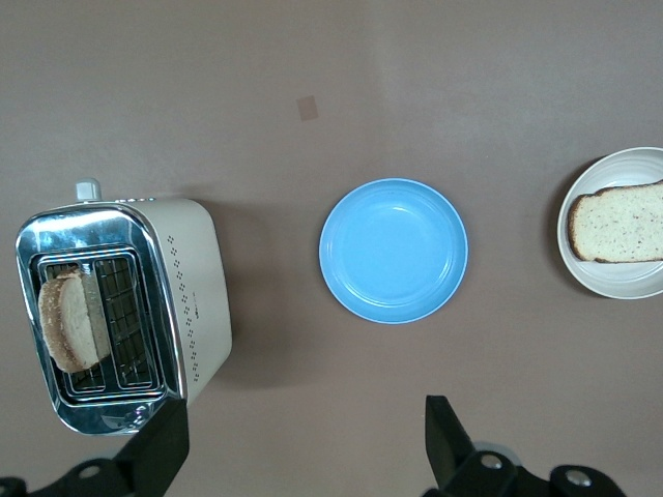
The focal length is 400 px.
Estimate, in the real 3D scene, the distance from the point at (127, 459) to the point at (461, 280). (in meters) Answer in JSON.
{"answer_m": 0.511}
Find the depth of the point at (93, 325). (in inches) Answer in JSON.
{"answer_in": 16.0}
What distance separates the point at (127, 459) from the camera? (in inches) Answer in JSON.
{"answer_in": 4.5}
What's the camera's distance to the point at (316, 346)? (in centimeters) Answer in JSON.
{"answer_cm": 59.4}
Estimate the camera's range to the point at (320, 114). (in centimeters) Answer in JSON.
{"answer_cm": 54.0}
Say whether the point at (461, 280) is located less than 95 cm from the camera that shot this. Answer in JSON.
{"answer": true}
